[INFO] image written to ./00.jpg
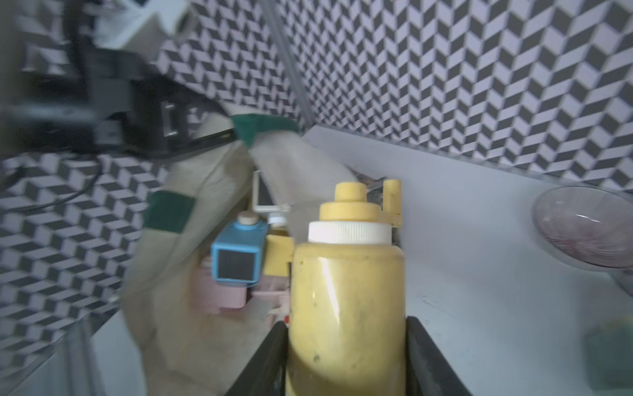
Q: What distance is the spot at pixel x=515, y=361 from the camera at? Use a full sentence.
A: The range from the camera to the spot at pixel x=515, y=361 is 26 centimeters.
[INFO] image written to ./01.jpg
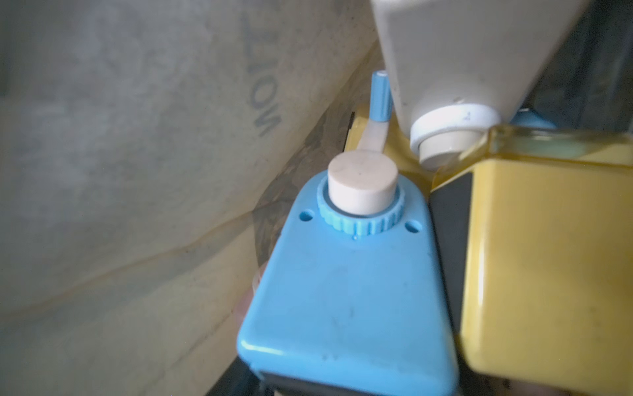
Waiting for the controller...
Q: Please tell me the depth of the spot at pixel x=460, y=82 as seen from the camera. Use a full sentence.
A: The range from the camera to the spot at pixel x=460, y=82 is 8 centimeters.
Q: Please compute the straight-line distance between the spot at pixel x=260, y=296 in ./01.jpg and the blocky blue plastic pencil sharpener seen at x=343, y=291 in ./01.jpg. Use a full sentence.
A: The vector from the spot at pixel x=260, y=296 in ./01.jpg to the blocky blue plastic pencil sharpener seen at x=343, y=291 in ./01.jpg has a length of 3 centimeters.
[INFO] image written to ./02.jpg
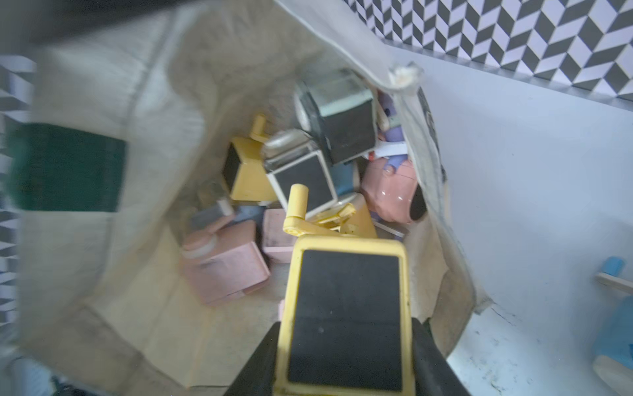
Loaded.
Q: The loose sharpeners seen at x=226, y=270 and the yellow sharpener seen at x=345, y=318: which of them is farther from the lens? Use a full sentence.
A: Ranking the loose sharpeners seen at x=226, y=270 and the yellow sharpener seen at x=345, y=318 by depth, the farther comes out as the loose sharpeners.
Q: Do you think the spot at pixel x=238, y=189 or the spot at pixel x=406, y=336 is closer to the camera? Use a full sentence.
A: Weighing the spot at pixel x=238, y=189 against the spot at pixel x=406, y=336 for camera distance, the nearer is the spot at pixel x=406, y=336.
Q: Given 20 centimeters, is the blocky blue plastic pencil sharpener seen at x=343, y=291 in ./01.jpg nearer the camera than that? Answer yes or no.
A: Yes
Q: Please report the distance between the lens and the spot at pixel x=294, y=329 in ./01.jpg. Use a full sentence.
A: In camera coordinates, the spot at pixel x=294, y=329 in ./01.jpg has a depth of 6 centimeters.
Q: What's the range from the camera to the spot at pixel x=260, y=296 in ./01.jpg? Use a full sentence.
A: From where the picture was taken, the spot at pixel x=260, y=296 in ./01.jpg is about 7 centimeters away.
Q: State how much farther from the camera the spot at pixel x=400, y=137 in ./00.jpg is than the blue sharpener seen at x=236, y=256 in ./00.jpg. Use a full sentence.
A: How much farther the spot at pixel x=400, y=137 in ./00.jpg is than the blue sharpener seen at x=236, y=256 in ./00.jpg from the camera: 30 centimeters.
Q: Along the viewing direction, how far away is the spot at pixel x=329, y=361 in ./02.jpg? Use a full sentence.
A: The camera depth at the spot at pixel x=329, y=361 in ./02.jpg is 7 centimeters.
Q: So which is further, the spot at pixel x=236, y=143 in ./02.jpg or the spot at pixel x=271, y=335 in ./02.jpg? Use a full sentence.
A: Of the spot at pixel x=236, y=143 in ./02.jpg and the spot at pixel x=271, y=335 in ./02.jpg, the more remote from the camera is the spot at pixel x=236, y=143 in ./02.jpg.
